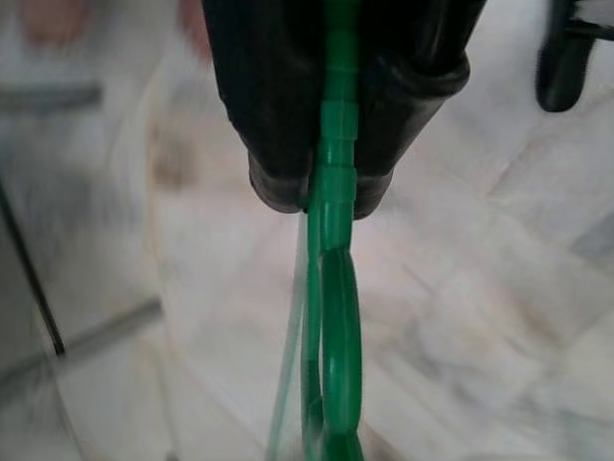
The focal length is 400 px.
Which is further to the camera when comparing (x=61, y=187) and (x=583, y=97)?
(x=61, y=187)

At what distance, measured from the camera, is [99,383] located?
2.838 feet

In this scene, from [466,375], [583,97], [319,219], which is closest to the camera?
[319,219]

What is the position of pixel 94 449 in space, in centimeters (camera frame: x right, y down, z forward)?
(-50.2, 51.6, 91.2)

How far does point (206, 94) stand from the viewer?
74.6cm

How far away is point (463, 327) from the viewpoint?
716mm

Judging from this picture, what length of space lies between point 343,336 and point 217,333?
2.620 ft

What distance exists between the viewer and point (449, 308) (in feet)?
2.331

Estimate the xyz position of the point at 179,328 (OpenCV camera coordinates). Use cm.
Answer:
(-26.7, 20.3, 81.9)

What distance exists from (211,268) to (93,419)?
1.567 feet

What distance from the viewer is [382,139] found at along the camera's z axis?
69 millimetres

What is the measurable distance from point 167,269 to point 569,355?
0.785 metres

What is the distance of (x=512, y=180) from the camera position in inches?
25.27

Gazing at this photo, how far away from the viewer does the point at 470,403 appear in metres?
0.759

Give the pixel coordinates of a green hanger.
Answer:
[330, 322]

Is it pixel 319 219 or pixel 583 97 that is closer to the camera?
pixel 319 219

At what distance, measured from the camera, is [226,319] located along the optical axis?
0.801m

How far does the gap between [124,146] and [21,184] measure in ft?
0.847
